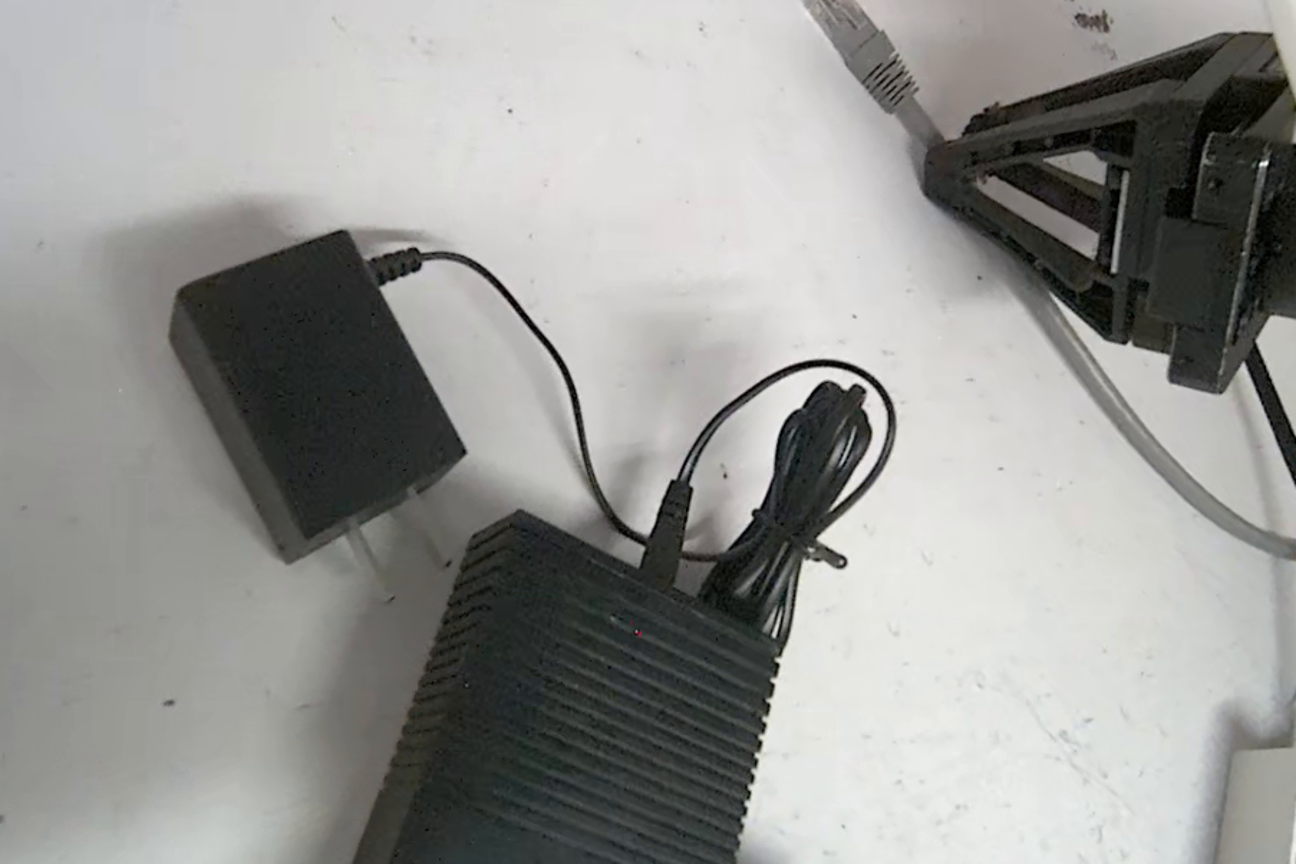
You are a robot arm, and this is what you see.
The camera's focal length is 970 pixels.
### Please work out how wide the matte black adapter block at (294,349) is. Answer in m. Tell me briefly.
The matte black adapter block at (294,349) measures 0.037 metres across.

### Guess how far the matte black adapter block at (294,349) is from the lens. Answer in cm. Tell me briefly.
The z-distance from the camera to the matte black adapter block at (294,349) is 17.9 centimetres.

